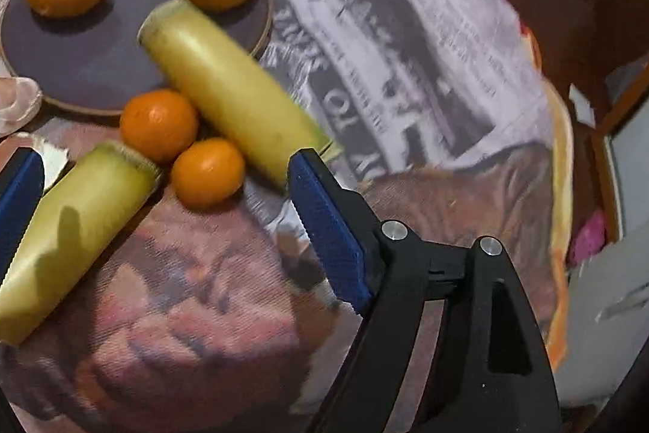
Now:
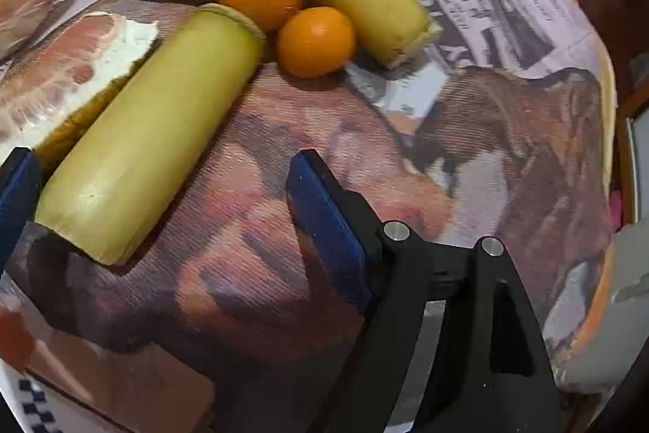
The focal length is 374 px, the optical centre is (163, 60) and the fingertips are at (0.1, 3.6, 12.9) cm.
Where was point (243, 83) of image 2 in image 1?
[134, 213]
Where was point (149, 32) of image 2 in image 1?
[59, 160]
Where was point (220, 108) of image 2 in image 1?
[111, 235]
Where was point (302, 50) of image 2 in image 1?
[192, 182]
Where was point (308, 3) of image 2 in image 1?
[203, 132]
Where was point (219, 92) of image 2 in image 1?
[108, 224]
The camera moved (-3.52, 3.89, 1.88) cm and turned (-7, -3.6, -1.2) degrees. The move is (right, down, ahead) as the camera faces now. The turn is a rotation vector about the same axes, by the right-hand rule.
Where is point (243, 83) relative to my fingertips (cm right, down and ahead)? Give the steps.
In image 1: (134, 213)
Lens distortion: small
Corrected for the turn = (134, 213) rotated by (7, 3.6, 1.2) degrees = (156, 161)
Shift in x = 156 - 243 = -87 px
Pixels from centre = 156 - 163 = -7 px
Depth = (focal length × move right - pixels from centre × move ahead) / shift = (374 × (-3.52) - (-7) × 1.88) / (-87) = (-1316.48 - (-13.16)) / (-87) = -1303.32 / (-87) = 15.0 cm
Right of the camera = (x - centre x) × depth / focal length = (243 - 163) × 15.0 / 374 = 3.2 cm
Down from the camera = (y - centre y) × depth / focal length = (83 - 60) × 15.0 / 374 = 0.9 cm
Offset = (right, down, depth) - fingertips = (3.2, 0.9, 15.0) - (0.1, 3.6, 12.9) = (3.1, -2.7, 2.1) cm
If I closed now, would that point be between the fingertips? no
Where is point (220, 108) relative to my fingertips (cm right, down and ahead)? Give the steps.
In image 1: (111, 235)
Lens distortion: too large to triangulate
Depth by eye ≈ 13.5 cm
Right of the camera = (x - centre x) × depth / focal length = (220 - 163) × 13.5 / 374 = 2.1 cm
Down from the camera = (y - centre y) × depth / focal length = (108 - 60) × 13.5 / 374 = 1.7 cm
Offset = (right, down, depth) - fingertips = (2.1, 1.7, 13.5) - (0.1, 3.6, 12.9) = (2.0, -1.9, 0.6) cm
If I closed now, would that point be between the fingertips? maybe
